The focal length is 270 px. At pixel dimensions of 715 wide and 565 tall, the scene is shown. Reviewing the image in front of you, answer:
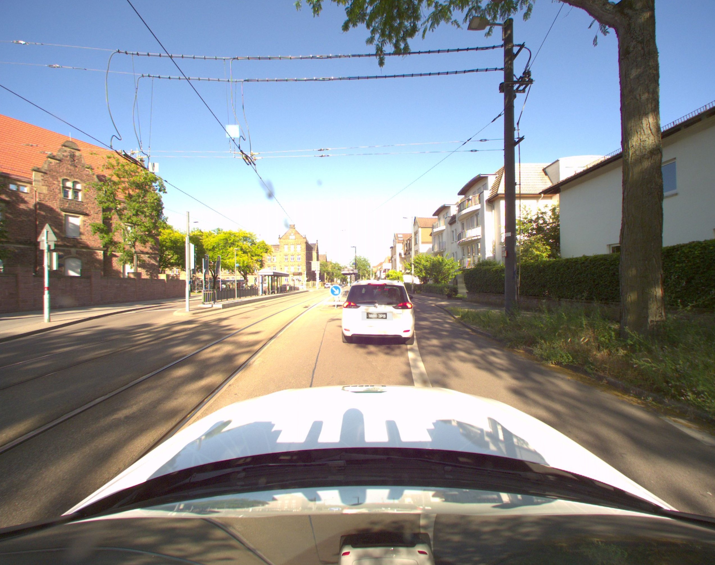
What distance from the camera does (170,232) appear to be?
56.1 m

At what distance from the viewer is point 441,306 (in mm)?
16764

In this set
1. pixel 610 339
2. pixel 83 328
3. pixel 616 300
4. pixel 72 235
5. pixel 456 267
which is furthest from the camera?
pixel 72 235

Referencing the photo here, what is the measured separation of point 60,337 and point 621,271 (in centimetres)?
1469

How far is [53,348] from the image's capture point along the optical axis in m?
7.14

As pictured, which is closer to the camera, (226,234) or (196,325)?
(196,325)

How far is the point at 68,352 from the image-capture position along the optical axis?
6.76 metres

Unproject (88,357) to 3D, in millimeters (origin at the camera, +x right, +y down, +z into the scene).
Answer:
(-6067, 1672, 6220)

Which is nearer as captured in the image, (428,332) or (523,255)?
(428,332)

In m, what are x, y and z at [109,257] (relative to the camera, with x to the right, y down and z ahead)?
(-30.74, -3.10, 34.20)

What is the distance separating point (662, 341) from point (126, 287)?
31.7 meters

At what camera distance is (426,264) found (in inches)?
1182

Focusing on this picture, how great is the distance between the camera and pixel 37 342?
7973 millimetres

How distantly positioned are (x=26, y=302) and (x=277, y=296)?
18.1 metres

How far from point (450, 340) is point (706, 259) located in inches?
234

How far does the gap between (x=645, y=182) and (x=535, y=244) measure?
14062mm

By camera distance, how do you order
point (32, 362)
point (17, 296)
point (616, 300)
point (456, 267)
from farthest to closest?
1. point (456, 267)
2. point (17, 296)
3. point (32, 362)
4. point (616, 300)

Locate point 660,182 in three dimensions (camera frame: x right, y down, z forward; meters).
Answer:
(4.91, -1.59, 4.36)

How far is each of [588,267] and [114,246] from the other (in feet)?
138

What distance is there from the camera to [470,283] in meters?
18.2

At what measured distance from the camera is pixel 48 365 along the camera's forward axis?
18.7ft

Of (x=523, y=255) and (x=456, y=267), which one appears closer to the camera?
(x=523, y=255)

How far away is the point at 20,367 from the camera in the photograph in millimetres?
5552
